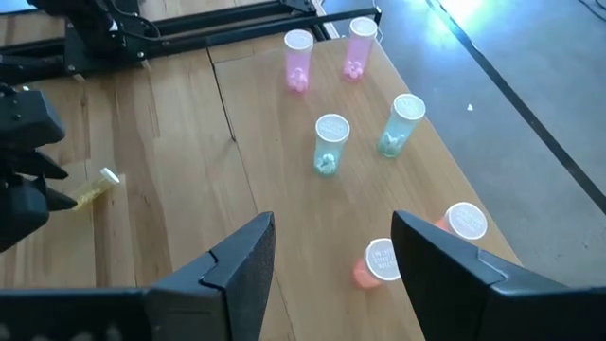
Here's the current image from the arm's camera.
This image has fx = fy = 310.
**How far from the camera would you say point (150,267) is?**
~375 mm

**How far from the camera would you say point (525,176) is?**
~1443 mm

**How far from the camera would you say point (562,19) is?**
~2029 mm

**How far from the camera would you say point (555,174) is?**
~1460 mm

**How far from the camera would you say point (325,276) is?**
~243 mm

